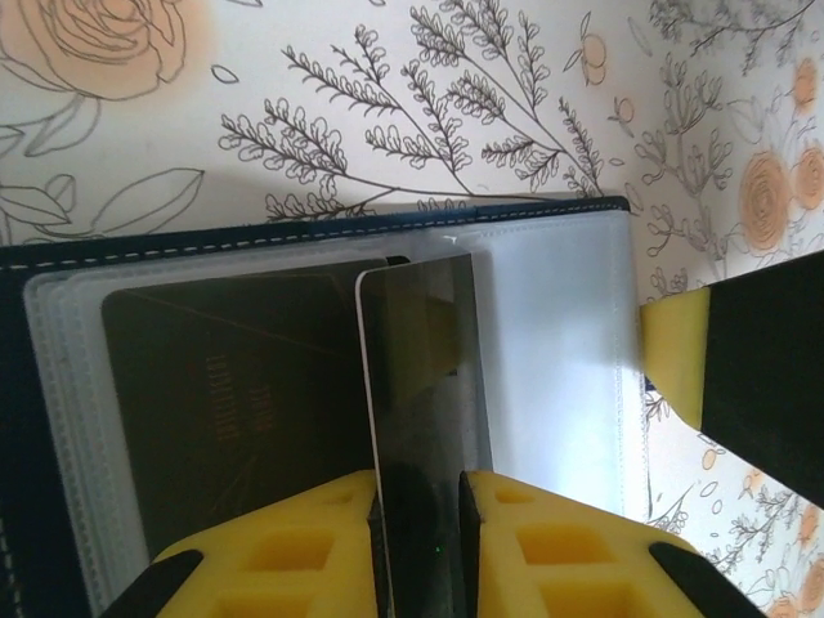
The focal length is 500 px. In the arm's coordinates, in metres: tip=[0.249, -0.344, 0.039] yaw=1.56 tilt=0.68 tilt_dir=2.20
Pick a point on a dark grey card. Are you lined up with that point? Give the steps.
Dark grey card: at (425, 374)
Spot straight below the gripper: (426, 493)
Gap right in the image ≈ 0.001 m
Gap up in the image ≈ 0.022 m
Image right, in the arm's axes = (cos(yaw), sin(yaw)) = (cos(1.56), sin(1.56)) = (0.011, 1.000)
Image up, in the arm's axes = (-sin(yaw), cos(yaw)) = (-1.000, 0.011)
Move = gap right · image right + gap up · image up = 0.001 · (0.011, 1.000) + 0.022 · (-1.000, 0.011) = (-0.022, 0.001) m
Goal = tip + move = (0.249, -0.344) + (-0.022, 0.001) = (0.227, -0.343) m
Distance to move = √((-0.022)² + 0.001²) = 0.022 m
Lined up (within 0.02 m)? 0.022 ≥ 0.02, so no
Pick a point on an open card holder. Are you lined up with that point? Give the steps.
Open card holder: at (322, 234)
Spot straight below the gripper: (426, 493)
Gap right in the image ≈ -0.012 m
Gap up in the image ≈ 0.049 m
Image right, in the arm's axes = (cos(yaw), sin(yaw)) = (cos(1.56), sin(1.56)) = (0.011, 1.000)
Image up, in the arm's axes = (-sin(yaw), cos(yaw)) = (-1.000, 0.011)
Move = gap right · image right + gap up · image up = -0.012 · (0.011, 1.000) + 0.049 · (-1.000, 0.011) = (-0.049, -0.011) m
Goal = tip + move = (0.249, -0.344) + (-0.049, -0.011) = (0.200, -0.355) m
Distance to move = √((-0.049)² + (-0.011)²) = 0.050 m
Lined up (within 0.02 m)? 0.050 ≥ 0.02, so no
